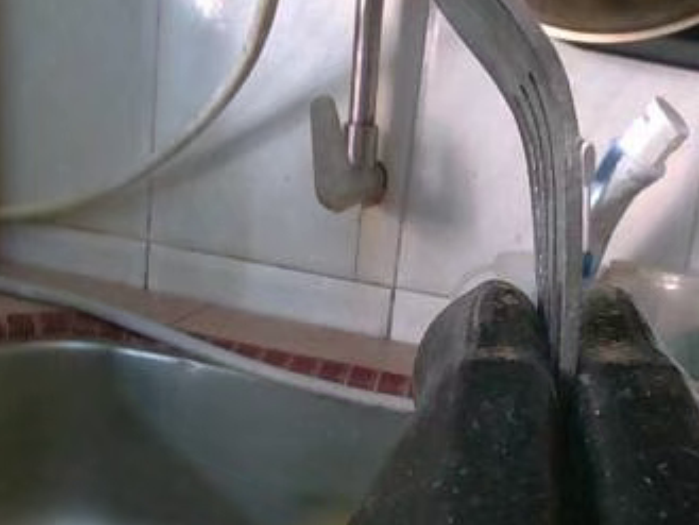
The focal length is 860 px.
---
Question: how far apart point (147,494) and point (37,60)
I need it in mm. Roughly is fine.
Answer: 316mm

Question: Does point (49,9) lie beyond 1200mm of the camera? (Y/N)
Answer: N

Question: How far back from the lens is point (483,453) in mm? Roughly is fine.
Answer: 63mm

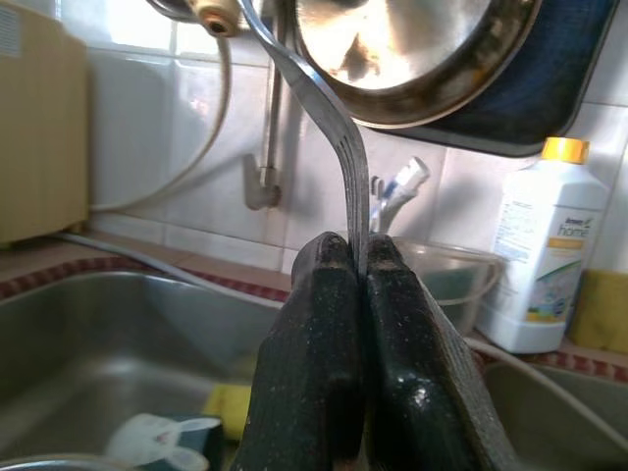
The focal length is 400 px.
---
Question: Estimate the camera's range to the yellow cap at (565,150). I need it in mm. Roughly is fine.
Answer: 402mm

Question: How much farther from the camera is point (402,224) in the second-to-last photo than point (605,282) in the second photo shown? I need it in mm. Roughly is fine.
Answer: 132mm

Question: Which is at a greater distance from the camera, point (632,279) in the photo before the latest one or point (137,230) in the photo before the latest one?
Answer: point (137,230) in the photo before the latest one

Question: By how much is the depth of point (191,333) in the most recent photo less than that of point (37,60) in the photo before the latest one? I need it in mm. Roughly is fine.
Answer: 141mm

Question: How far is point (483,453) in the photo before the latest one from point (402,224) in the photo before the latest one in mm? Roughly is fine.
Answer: 523mm

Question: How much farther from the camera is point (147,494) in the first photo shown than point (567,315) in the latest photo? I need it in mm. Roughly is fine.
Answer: 137mm

